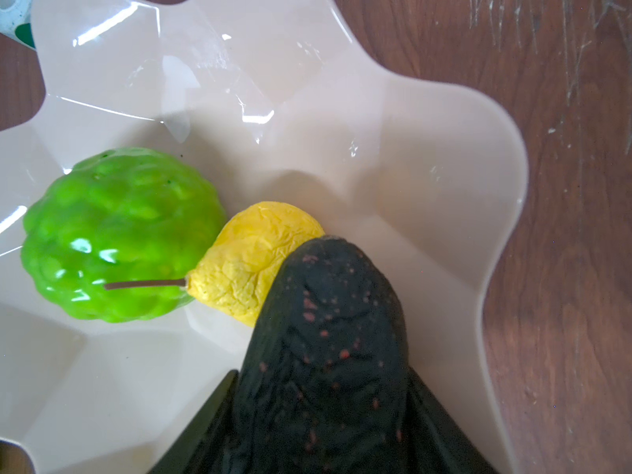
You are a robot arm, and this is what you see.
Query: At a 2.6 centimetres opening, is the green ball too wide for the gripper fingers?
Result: Yes
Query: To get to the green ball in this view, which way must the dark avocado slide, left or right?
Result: Left
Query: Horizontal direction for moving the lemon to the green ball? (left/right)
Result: Left
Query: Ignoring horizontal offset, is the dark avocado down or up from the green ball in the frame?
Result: Down
